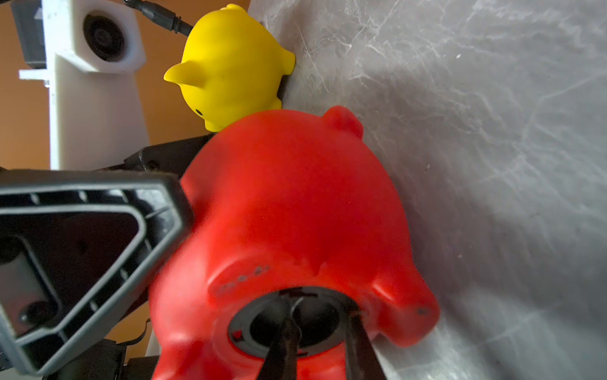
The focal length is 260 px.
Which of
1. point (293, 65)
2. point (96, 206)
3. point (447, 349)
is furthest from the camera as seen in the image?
point (293, 65)

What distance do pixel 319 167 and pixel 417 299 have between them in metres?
0.05

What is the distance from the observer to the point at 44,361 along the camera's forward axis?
96 millimetres

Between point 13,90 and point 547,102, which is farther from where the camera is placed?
point 13,90

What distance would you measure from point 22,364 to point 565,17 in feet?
0.72

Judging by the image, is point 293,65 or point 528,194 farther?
point 293,65

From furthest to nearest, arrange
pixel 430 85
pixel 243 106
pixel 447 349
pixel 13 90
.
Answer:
1. pixel 13 90
2. pixel 243 106
3. pixel 430 85
4. pixel 447 349

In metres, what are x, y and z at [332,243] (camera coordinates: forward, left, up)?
(0.077, -0.008, -0.014)

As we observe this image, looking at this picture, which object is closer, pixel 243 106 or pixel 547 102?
pixel 547 102

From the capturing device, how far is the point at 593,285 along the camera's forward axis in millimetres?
72

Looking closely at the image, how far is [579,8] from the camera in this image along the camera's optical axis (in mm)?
85

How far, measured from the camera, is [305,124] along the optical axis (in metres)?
0.10

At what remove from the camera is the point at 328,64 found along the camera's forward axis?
226 millimetres

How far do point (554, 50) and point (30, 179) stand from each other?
0.18 meters

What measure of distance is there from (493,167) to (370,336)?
78 millimetres

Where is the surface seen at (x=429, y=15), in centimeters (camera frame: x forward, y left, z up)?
(14.2, -7.2, 9.2)

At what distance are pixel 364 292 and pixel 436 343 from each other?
5.4 centimetres

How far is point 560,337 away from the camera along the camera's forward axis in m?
0.08

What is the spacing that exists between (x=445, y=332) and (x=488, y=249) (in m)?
0.04

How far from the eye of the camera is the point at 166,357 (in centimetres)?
9.0

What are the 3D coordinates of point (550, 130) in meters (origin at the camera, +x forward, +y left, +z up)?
(0.086, -0.087, 0.019)

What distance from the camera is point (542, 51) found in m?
0.09

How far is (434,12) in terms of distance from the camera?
139 millimetres
